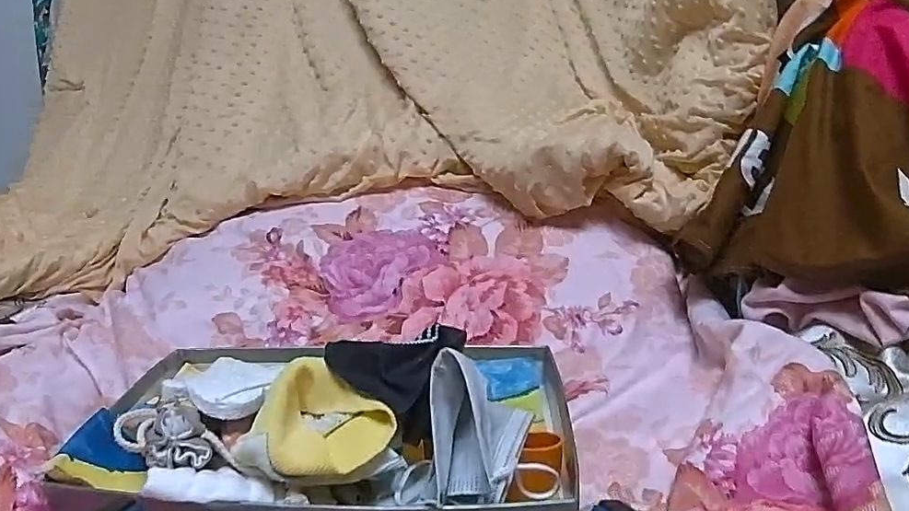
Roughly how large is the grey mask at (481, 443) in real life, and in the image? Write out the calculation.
True span ≈ 7.9 cm
Opposite edges: (479, 370), (483, 505)
Span in the image = √((483 − 479)² + (505 − 370)²) = 135 px
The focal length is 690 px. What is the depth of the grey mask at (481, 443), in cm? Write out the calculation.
Depth = focal length × true span ÷ span in the image = 690 × 7.9 ÷ 135 = 40.4 cm
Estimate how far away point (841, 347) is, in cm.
44.8
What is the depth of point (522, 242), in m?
0.717
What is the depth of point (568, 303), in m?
0.676
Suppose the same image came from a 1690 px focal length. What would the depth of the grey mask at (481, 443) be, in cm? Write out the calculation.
Depth = focal length × true span ÷ span in the image = 1690 × 7.9 ÷ 135 = 98.9 cm
